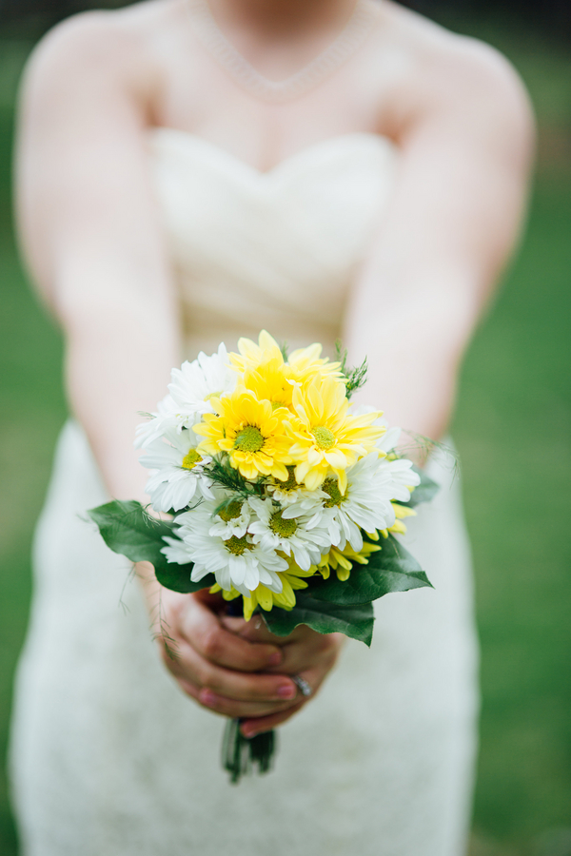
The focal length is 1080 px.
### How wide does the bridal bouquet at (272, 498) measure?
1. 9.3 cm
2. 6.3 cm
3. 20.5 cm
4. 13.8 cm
3. 20.5 cm

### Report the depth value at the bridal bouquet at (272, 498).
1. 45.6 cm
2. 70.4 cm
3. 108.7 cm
2. 70.4 cm

